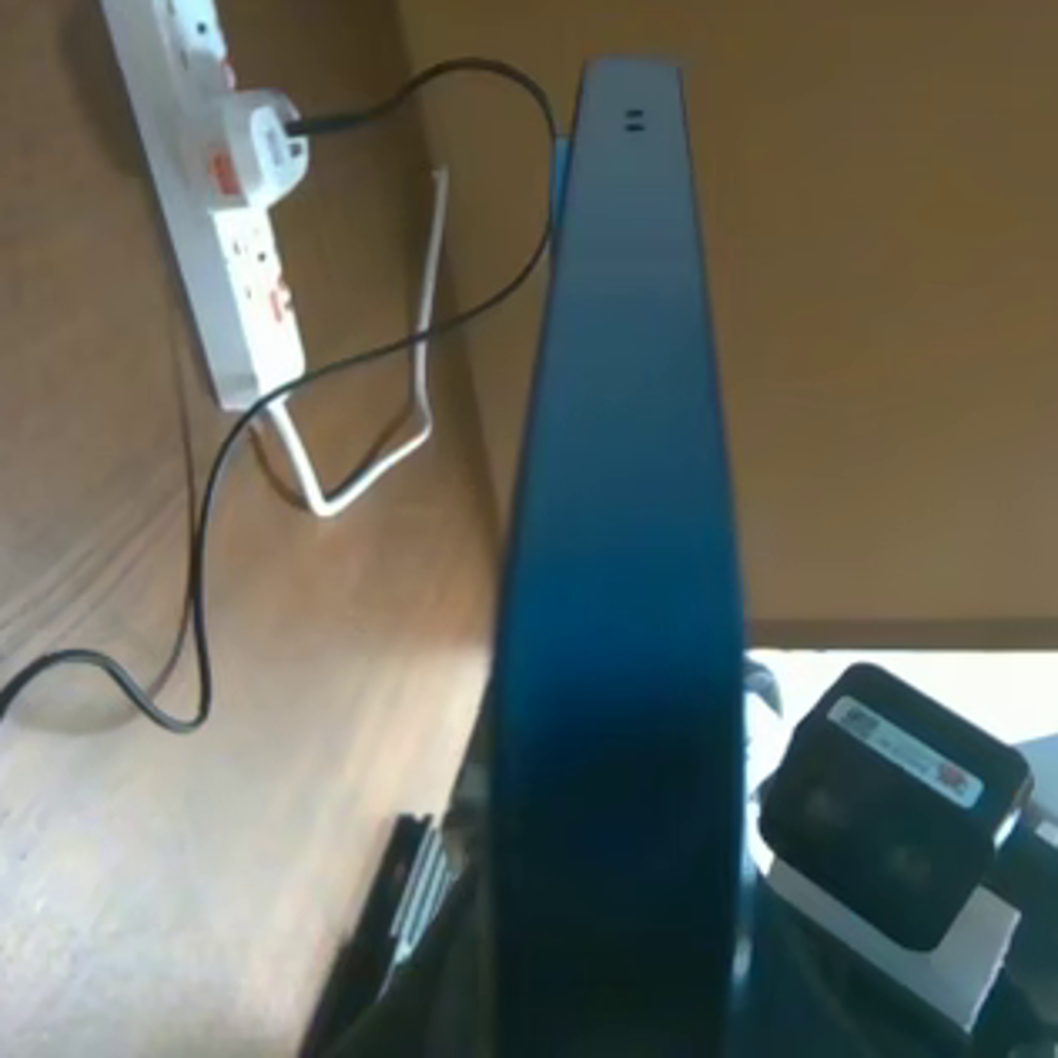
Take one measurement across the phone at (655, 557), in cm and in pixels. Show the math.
Real span ≈ 1.6 cm
Edges: (507, 557), (738, 557)
Span in pixels = 738 - 507 = 231 px
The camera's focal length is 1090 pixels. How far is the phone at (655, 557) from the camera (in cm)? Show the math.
Depth = focal length × real span / span in pixels = 1090 × 1.6 / 231 = 7.5 cm
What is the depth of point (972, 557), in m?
0.963
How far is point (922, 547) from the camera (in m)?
0.967
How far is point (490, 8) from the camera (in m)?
0.823
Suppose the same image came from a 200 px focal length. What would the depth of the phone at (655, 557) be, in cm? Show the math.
Depth = focal length × real span / span in pixels = 200 × 1.6 / 231 = 1.4 cm
